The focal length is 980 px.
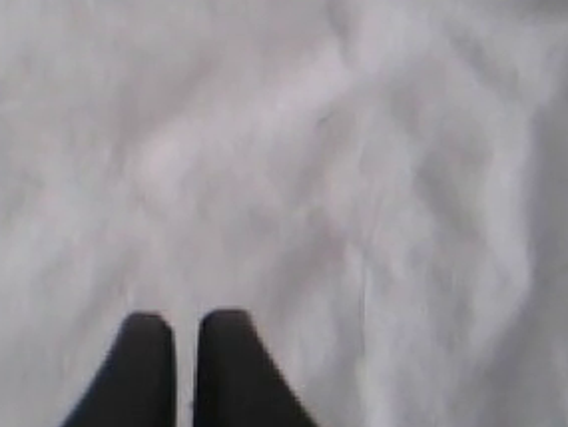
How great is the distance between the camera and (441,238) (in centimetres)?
23.8

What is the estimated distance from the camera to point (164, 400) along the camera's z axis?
0.095 metres

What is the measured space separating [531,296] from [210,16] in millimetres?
110

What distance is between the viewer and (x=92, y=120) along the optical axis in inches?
10.58

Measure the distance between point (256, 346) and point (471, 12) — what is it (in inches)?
6.35

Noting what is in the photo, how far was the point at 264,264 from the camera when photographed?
24.9 centimetres

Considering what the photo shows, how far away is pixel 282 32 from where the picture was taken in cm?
26.0

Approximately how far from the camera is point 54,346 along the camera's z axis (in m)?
0.258

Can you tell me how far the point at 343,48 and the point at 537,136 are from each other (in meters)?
0.053

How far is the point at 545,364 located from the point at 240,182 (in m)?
0.084

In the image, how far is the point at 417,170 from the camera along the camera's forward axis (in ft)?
0.798

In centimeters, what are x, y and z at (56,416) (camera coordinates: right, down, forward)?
(-5.8, 5.2, 25.4)

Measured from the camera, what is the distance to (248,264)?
0.250m

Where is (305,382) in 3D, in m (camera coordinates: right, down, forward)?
(0.005, 0.040, 0.239)

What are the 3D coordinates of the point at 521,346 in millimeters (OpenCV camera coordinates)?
(52, 29, 229)

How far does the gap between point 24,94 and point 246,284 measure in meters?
0.087

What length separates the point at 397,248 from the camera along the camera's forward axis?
0.789 feet
